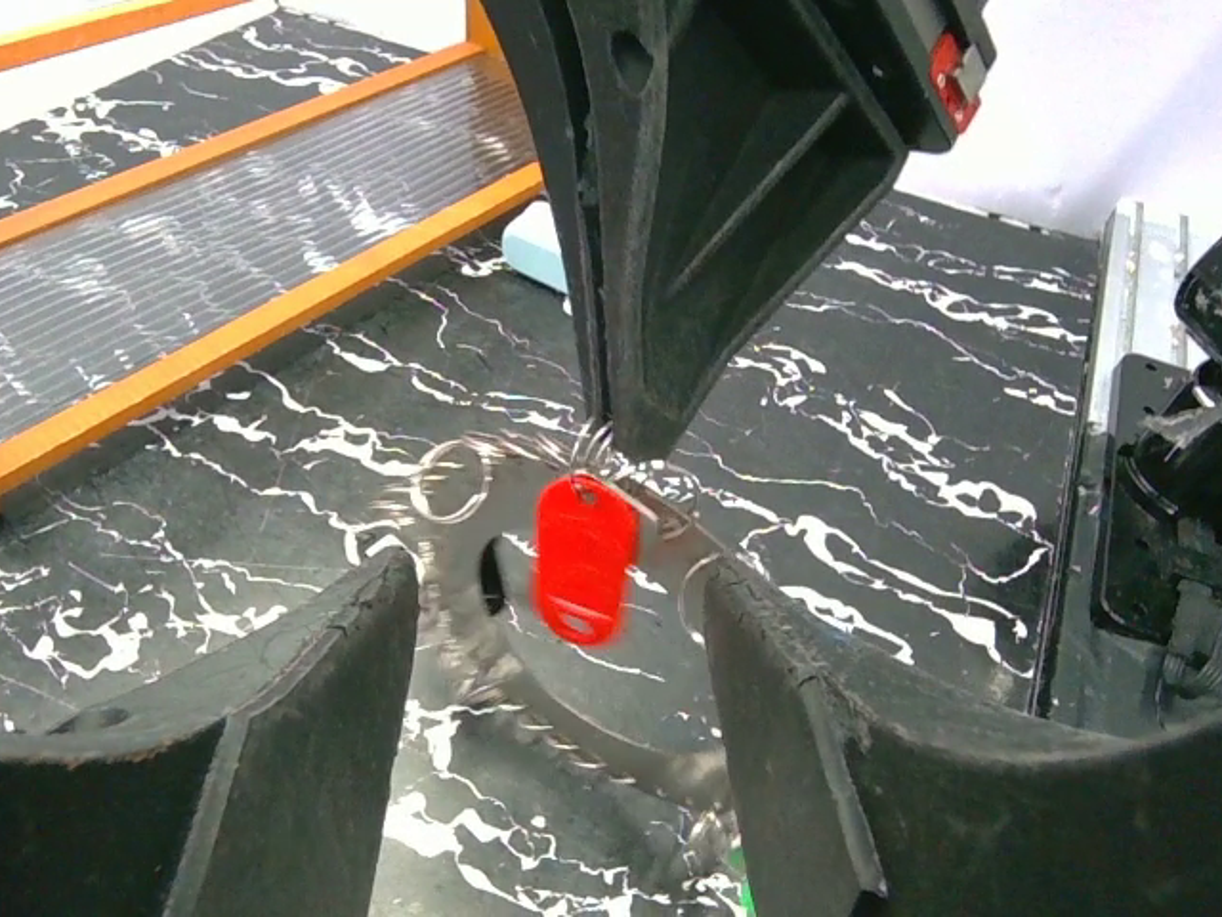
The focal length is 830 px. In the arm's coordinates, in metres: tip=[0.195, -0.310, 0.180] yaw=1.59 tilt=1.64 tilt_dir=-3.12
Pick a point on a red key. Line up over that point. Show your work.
Red key: at (583, 514)
Going straight down, the gripper lands at: (528, 869)
Error right in the image ≈ 0.006 m
Error up in the image ≈ 0.024 m
Image right, in the arm's axes = (cos(yaw), sin(yaw)) = (cos(1.59), sin(1.59)) = (-0.019, 1.000)
Image up, in the arm's axes = (-sin(yaw), cos(yaw)) = (-1.000, -0.019)
Move = error right × image right + error up × image up = 0.006 × (-0.019, 1.000) + 0.024 × (-1.000, -0.019) = (-0.024, 0.006) m
New position = tip + move = (0.195, -0.310) + (-0.024, 0.006) = (0.171, -0.304) m
Length of the move = √((-0.024)² + 0.006²) = 0.025 m
Lined up already (within 0.02 m)? 0.025 ≥ 0.02, so no
